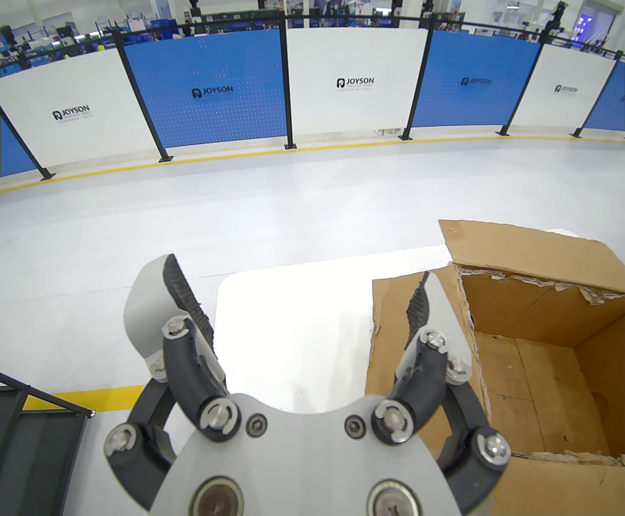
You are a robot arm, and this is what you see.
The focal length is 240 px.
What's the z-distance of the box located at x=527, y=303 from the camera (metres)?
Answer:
About 0.348 metres.
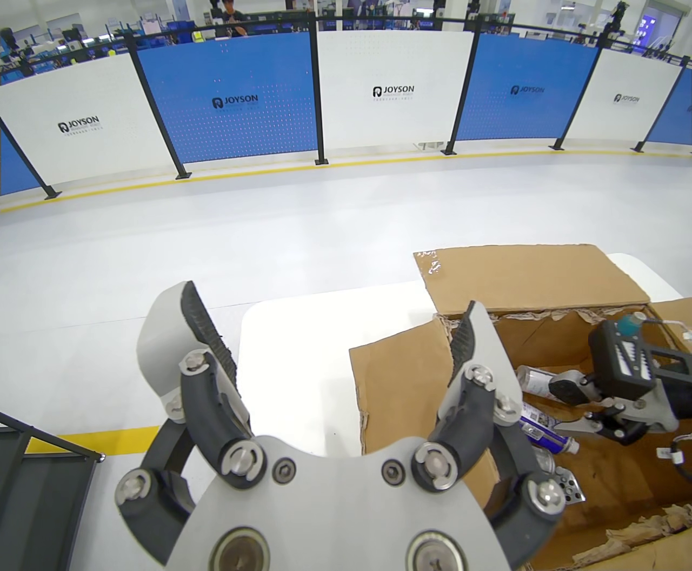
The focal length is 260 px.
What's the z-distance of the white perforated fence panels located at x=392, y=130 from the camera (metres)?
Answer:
About 2.601 metres.
